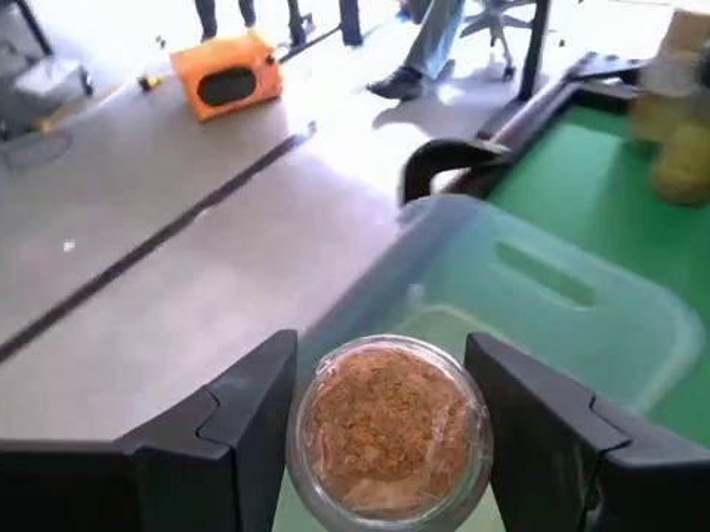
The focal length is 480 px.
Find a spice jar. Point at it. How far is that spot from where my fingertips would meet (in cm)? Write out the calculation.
Where the fingertips would meet: at (384, 354), depth ≈ 11.0 cm
Spice jar: at (389, 429), depth ≈ 8.1 cm
Forward = object depth − fingertip depth = 8.1 − 11.0 = -2.9 cm
Right of the fingertips ≈ -0.2 cm
Down from the fingertips ≈ 0.8 cm
Straight-line distance = √(forward² + right² + down²) = √((-2.9)² + (-0.2)² + 0.8²) = 3.0 cm
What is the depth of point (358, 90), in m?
2.24
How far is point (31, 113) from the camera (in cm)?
234.7
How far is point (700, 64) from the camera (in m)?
0.31
